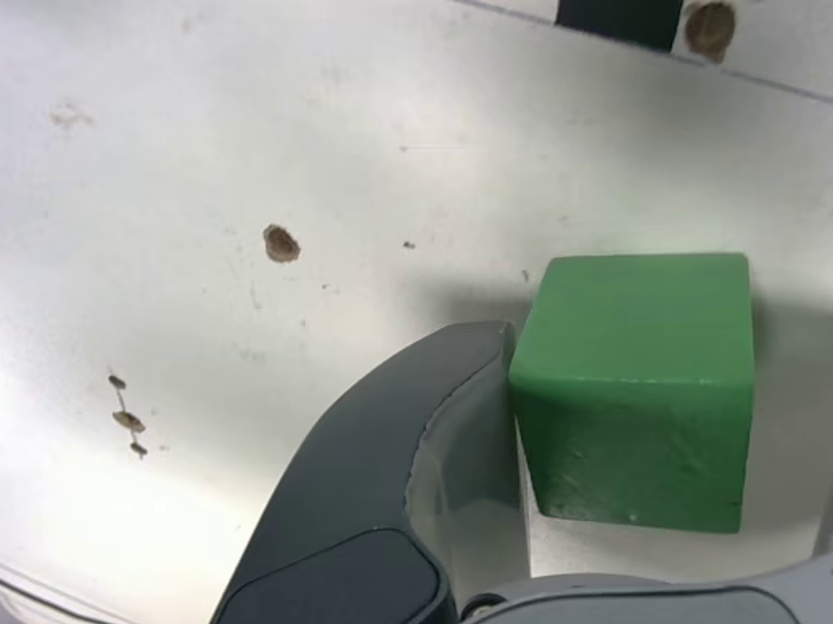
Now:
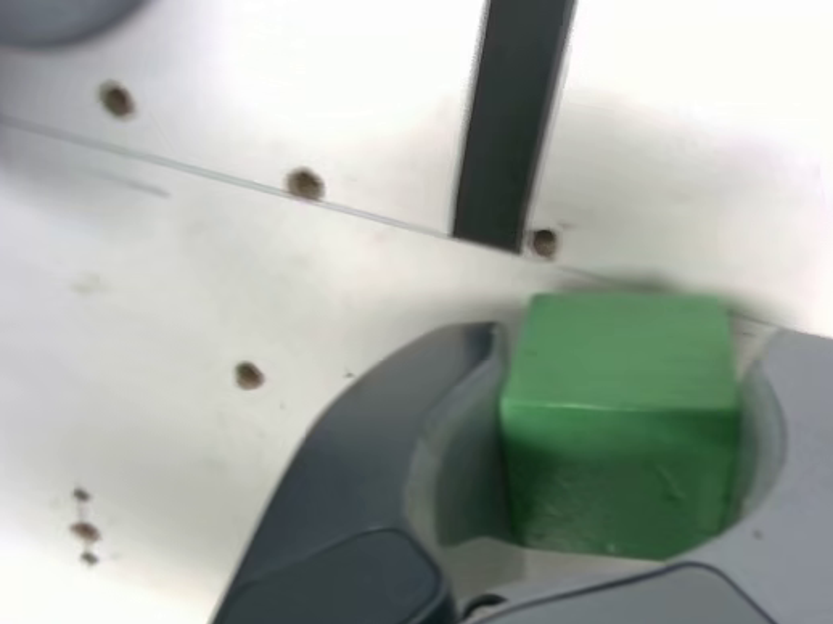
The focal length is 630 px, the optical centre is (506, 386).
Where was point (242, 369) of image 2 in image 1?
[272, 235]
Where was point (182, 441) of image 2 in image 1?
[212, 326]
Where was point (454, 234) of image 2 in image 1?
[559, 23]
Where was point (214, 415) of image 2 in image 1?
[245, 296]
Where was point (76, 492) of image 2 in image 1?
[111, 378]
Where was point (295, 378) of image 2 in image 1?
[338, 250]
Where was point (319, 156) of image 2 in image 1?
out of view
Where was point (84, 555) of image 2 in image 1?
[132, 445]
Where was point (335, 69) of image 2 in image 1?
out of view
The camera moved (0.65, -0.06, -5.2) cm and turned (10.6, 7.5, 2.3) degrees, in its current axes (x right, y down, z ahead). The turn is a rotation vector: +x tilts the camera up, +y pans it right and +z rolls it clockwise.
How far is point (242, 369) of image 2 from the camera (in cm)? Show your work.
Same point in image 1: (272, 235)
Lens distortion: small
Without the rotation = (272, 235) rotated by (-10.6, -7.5, -2.3) degrees = (176, 361)
Shift in x = 176 - 242 = -66 px
Pixels from centre = 176 - 506 = -330 px
Depth = (focal length × move right - pixels from centre × move ahead) / shift = (630 × 0.65 - (-330) × (-5.2)) / (-66) = (409.5 - 1716) / (-66) = -1306.5 / (-66) = 19.8 cm
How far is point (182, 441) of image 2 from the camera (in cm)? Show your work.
Same point in image 1: (212, 326)
Lens distortion: small
Without the rotation = (212, 326) rotated by (-10.6, -7.5, -2.3) degrees = (104, 457)
Shift in x = 104 - 182 = -78 px
Pixels from centre = 104 - 506 = -402 px
Depth = (focal length × move right - pixels from centre × move ahead) / shift = (630 × 0.65 - (-402) × (-5.2)) / (-78) = (409.5 - 2090.4) / (-78) = -1680.9 / (-78) = 21.6 cm
